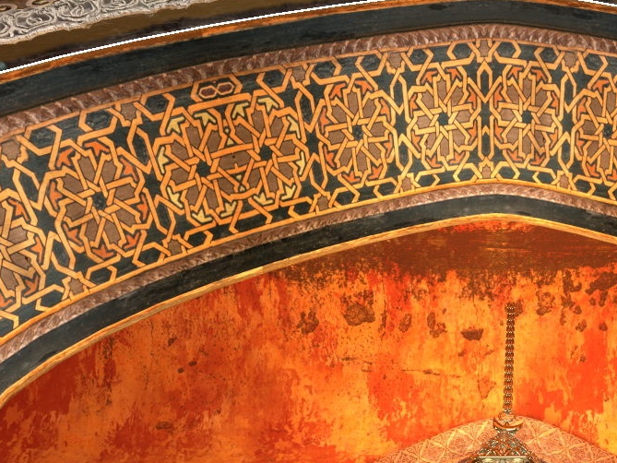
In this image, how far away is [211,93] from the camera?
11.0 feet

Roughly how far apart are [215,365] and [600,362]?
105 inches

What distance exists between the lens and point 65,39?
3.22 m

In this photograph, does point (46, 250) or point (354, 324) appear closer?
point (46, 250)

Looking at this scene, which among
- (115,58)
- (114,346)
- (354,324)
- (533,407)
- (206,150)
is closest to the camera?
(115,58)

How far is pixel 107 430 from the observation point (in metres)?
5.88

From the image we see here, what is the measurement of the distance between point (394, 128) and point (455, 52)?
1.41 feet

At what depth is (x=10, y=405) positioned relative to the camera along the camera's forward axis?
6114mm

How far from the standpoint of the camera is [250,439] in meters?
5.60

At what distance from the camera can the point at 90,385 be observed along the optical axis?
6.01 meters

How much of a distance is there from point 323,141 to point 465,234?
167 cm

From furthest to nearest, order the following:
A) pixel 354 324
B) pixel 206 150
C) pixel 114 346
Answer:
pixel 114 346, pixel 354 324, pixel 206 150

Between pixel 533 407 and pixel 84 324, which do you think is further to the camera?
pixel 533 407

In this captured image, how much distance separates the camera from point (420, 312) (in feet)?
17.8

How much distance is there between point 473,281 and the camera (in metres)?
5.25

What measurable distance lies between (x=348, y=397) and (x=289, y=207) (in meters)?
2.25

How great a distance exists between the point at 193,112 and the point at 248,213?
52 centimetres

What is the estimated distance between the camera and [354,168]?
367 cm

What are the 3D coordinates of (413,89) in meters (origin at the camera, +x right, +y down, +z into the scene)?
(0.44, -0.62, 3.51)

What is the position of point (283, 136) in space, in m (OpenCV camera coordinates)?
(-0.10, -0.39, 3.52)

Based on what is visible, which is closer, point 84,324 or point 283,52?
point 283,52

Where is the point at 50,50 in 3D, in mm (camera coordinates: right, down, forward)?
(-842, -604, 3143)

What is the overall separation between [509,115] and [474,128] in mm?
174
